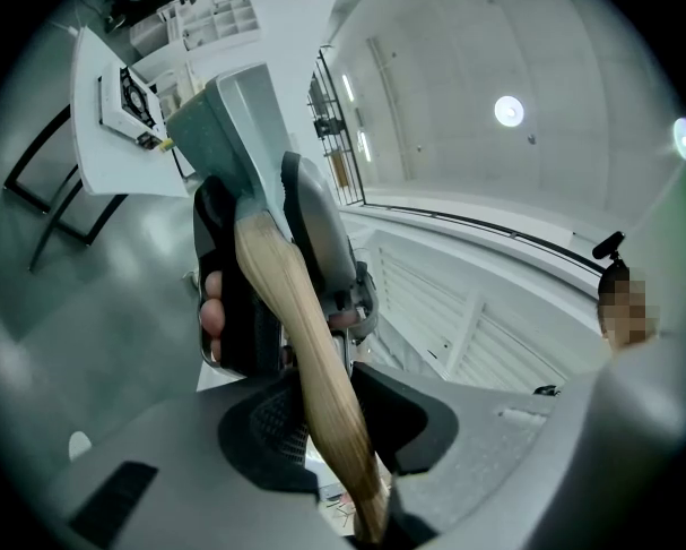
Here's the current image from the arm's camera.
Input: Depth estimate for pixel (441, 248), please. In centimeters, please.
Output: 155.2 cm
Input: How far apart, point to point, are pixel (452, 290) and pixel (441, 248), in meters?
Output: 0.648 m
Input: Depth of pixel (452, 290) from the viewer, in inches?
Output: 73.5 in
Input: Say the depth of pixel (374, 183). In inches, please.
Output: 285.3 in
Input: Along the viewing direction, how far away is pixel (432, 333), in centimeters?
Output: 260.0 cm
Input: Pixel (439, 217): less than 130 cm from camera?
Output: no
